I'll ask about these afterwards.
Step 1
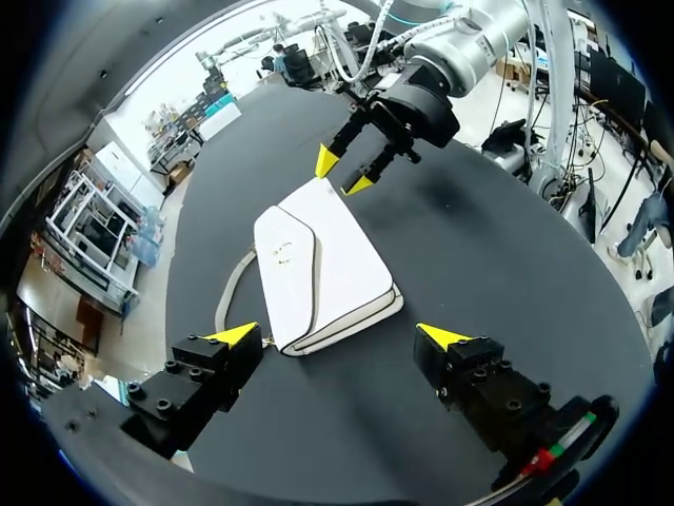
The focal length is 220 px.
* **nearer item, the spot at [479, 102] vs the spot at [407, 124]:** spot at [407, 124]
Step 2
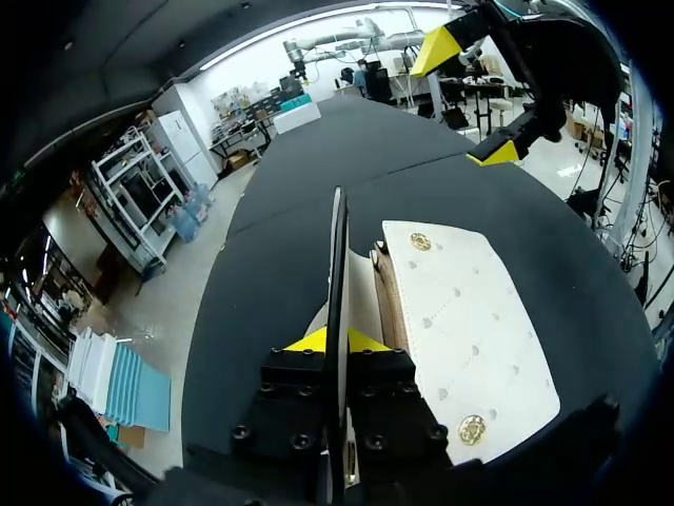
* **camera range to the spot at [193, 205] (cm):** 282
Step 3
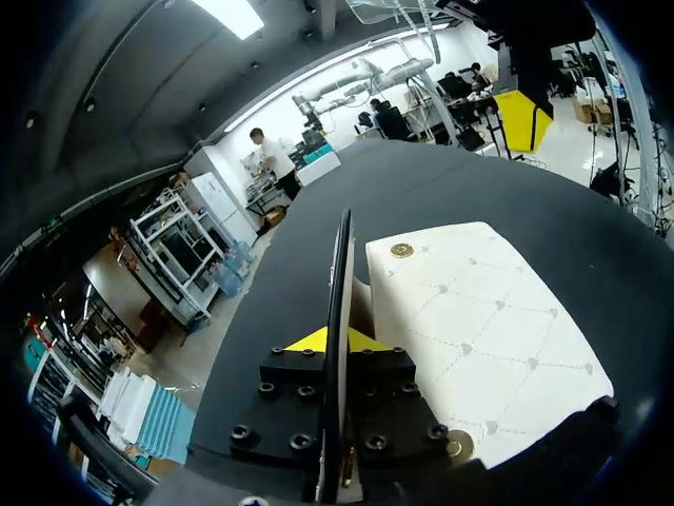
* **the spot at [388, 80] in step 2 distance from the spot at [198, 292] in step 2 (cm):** 452
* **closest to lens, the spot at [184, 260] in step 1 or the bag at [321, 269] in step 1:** bag at [321, 269] in step 1
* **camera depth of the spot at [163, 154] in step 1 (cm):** 369
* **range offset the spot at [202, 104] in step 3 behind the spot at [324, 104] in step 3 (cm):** 189
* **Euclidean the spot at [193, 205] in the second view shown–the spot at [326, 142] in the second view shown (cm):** 298
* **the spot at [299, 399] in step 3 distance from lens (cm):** 7
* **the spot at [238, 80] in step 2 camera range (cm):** 394
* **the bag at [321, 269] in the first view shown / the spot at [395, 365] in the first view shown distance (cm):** 12
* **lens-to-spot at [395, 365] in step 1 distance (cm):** 20
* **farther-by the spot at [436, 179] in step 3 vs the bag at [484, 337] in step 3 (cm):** 36
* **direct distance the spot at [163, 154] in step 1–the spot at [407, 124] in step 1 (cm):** 581
